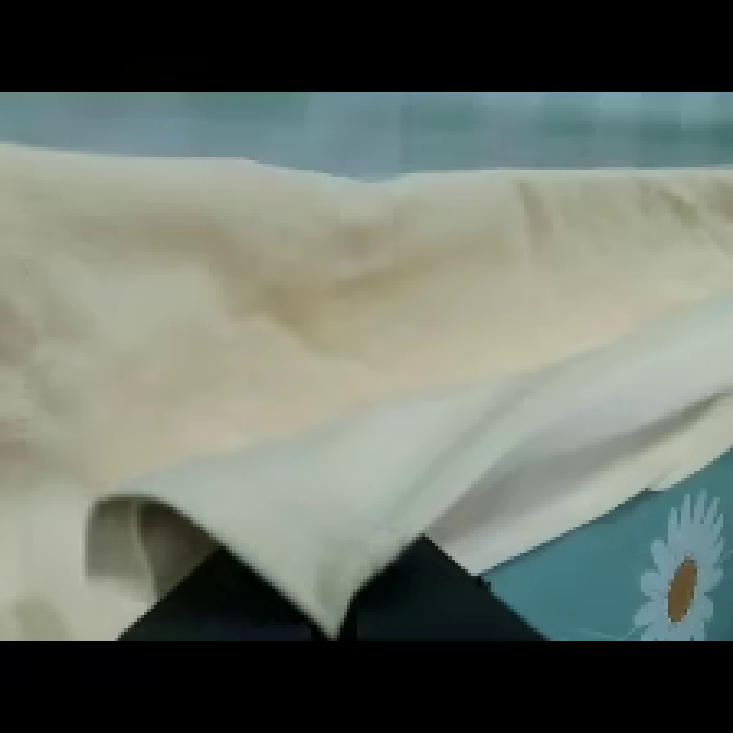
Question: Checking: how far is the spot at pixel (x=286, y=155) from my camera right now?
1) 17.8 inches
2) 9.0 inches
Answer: 2

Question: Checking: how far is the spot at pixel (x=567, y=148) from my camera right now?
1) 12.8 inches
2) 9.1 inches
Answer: 1

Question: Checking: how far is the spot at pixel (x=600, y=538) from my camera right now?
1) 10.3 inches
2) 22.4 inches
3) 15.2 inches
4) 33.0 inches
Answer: 3

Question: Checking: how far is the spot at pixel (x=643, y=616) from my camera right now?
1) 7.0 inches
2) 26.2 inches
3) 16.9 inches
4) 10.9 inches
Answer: 3

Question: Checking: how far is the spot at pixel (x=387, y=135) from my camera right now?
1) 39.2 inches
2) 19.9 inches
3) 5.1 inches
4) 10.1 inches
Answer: 4

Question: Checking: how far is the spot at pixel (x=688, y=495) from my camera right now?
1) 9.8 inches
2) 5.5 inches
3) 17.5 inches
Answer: 3

